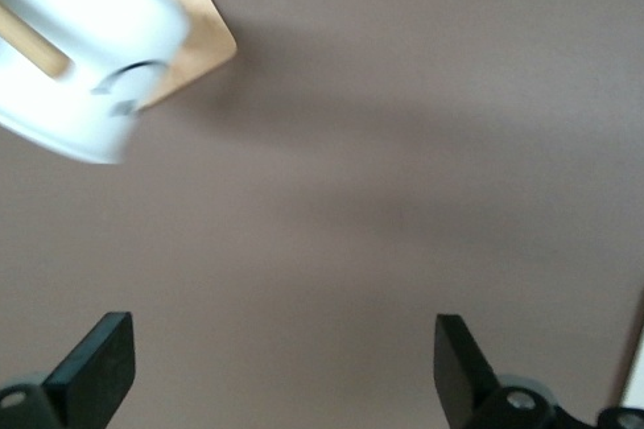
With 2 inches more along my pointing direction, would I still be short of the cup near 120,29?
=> yes
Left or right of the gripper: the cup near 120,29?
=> left
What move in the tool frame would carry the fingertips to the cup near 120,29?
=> 3.1 inches to the left, 4.3 inches up, 3.0 inches forward
